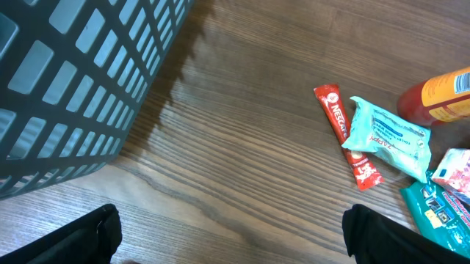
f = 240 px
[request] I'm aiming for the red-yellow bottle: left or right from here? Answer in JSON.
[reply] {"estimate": "right"}
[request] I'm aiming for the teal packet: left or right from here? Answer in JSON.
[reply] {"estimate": "right"}
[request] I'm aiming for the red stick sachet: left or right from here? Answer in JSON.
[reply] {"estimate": "right"}
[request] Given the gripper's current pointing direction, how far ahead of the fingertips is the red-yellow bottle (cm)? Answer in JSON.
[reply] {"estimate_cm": 19.5}
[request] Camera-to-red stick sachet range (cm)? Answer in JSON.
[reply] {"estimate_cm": 32.0}
